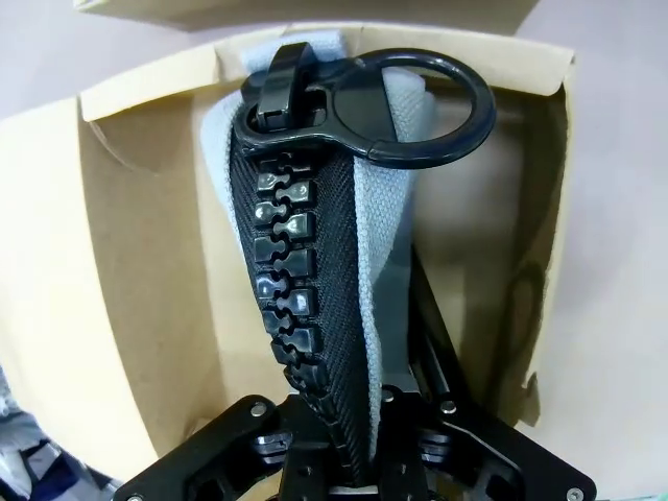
1. I'd like to know how much farther the point at (605, 94) is than the pouch at (314, 271) from where the camera is.
6.5 centimeters
2. Camera distance of the point at (586, 391)?
19.3 centimeters
3. Give me the range from the camera to the point at (553, 336).
18.9 centimeters
